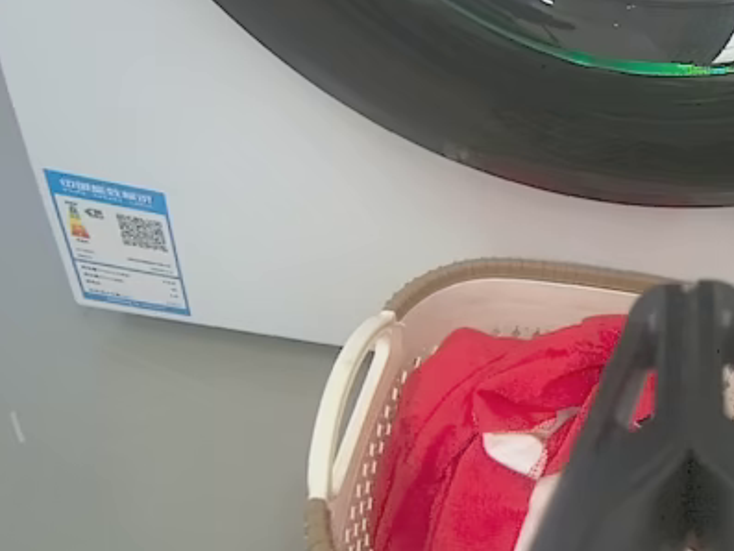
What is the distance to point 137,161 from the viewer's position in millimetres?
586

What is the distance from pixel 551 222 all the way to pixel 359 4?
0.574 ft

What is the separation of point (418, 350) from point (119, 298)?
239 millimetres

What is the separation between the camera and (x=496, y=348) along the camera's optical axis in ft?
1.646

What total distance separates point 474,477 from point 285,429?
0.695 feet

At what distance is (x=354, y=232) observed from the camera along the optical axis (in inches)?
22.73

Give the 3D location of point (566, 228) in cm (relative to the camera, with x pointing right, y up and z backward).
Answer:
(11.5, 2.7, -52.6)

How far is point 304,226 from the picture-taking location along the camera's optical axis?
0.585m

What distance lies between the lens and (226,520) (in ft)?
2.003

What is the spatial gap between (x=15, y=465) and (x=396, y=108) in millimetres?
349

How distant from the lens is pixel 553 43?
41.3cm

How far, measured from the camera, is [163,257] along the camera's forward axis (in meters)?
0.643

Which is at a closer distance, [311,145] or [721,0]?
[721,0]

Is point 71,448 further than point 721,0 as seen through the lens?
Yes

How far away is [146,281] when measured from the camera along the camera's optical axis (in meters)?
0.665

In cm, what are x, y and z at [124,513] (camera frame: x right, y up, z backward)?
(-13.4, -14.1, -61.8)

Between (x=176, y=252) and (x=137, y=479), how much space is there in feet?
0.463

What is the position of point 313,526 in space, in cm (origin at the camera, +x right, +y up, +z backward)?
(-1.9, -10.7, -41.9)

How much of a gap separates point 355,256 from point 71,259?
192 millimetres

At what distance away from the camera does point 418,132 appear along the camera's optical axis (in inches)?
18.24
